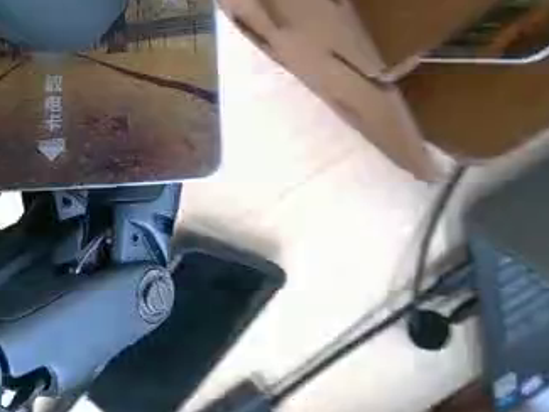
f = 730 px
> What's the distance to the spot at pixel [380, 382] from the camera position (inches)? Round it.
21in
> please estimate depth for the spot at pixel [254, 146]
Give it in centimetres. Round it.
35cm
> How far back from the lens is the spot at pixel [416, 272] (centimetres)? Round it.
47cm
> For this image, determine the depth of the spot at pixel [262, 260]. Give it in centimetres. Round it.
39cm
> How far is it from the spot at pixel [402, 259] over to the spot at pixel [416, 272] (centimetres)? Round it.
1cm
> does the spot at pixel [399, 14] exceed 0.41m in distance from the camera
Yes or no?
no
